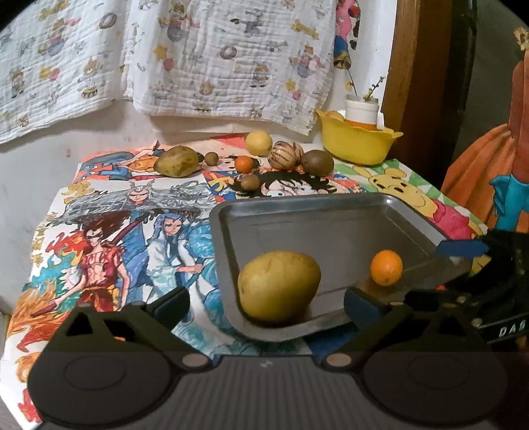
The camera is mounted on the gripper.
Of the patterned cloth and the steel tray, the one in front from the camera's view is the steel tray.
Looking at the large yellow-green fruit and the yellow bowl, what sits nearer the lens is the large yellow-green fruit.
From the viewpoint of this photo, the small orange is 20.8 cm away.
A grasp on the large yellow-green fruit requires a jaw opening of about 6.0 cm.
